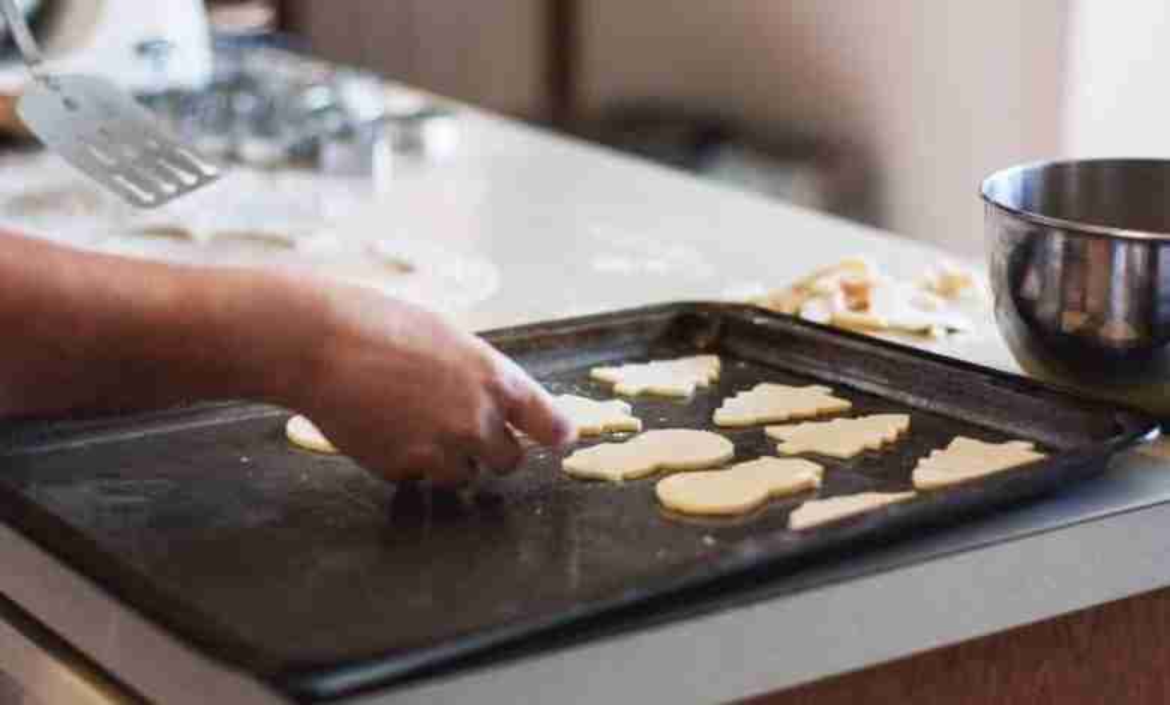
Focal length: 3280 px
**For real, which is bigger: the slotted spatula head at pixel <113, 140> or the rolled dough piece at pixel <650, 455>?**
the slotted spatula head

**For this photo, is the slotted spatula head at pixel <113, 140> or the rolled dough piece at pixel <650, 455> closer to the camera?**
the rolled dough piece

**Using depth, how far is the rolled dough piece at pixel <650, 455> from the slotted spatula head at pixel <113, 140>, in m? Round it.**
approx. 0.5 metres

